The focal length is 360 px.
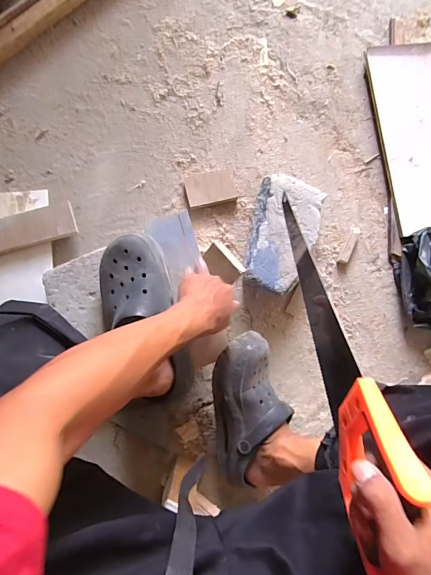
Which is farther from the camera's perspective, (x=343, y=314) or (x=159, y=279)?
(x=343, y=314)

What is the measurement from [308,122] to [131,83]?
0.37 metres

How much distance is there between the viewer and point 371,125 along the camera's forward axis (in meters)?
0.75

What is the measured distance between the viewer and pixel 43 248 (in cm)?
67.8

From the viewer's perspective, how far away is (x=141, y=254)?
554mm

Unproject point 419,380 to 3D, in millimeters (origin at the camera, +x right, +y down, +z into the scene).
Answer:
(383, 175, 678)

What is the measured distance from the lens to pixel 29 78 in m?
0.73

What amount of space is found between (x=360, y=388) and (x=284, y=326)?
40.2 cm

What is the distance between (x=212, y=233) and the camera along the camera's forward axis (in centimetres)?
72.0

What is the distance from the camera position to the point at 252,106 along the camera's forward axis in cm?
74.9

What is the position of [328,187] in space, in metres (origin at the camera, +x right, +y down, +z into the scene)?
(0.234, -0.206, 0.744)

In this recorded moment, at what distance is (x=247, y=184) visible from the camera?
28.95 inches

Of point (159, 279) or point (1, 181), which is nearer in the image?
point (159, 279)

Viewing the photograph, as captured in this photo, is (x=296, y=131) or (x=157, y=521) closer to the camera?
(x=157, y=521)

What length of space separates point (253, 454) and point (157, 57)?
0.79m

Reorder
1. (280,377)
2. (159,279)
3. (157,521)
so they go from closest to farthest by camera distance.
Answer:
1. (157,521)
2. (159,279)
3. (280,377)

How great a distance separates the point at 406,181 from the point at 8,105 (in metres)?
0.82

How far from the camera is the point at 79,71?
2.430ft

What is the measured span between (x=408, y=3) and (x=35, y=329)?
984mm

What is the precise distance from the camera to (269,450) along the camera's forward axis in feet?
1.87

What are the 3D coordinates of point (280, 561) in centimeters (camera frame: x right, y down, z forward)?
(6.4, 26.8, 35.4)

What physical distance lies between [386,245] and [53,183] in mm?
678

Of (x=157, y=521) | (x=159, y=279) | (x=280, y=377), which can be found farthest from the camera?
(x=280, y=377)
